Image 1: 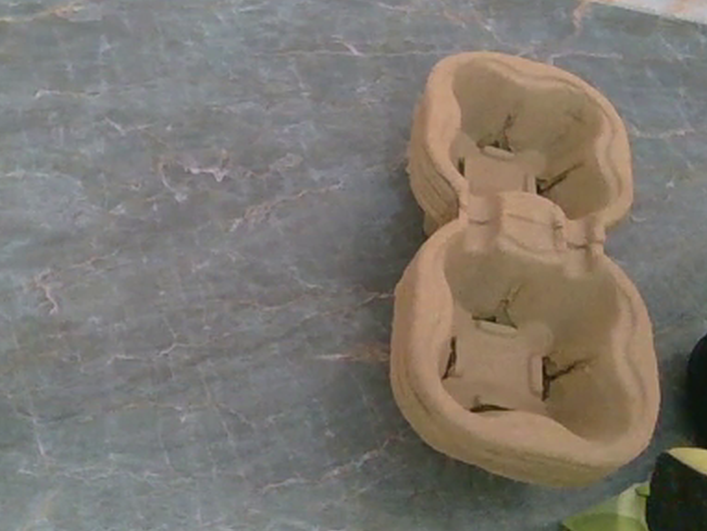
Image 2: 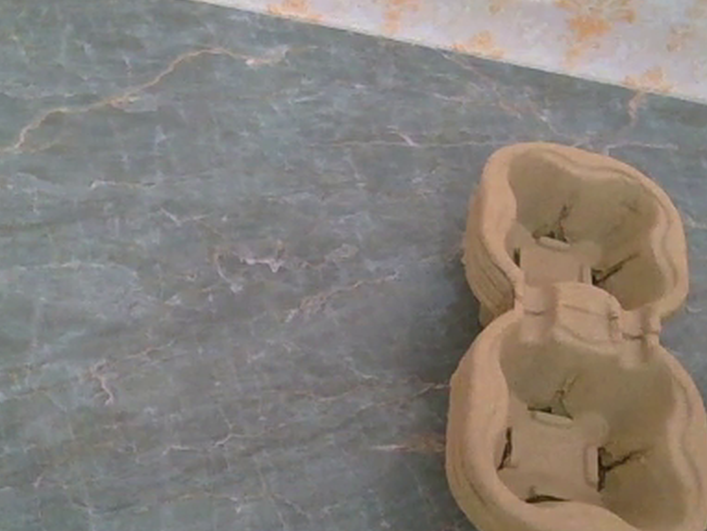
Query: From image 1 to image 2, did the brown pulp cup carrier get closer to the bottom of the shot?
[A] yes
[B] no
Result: A
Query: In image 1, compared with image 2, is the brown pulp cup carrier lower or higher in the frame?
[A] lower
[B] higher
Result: B
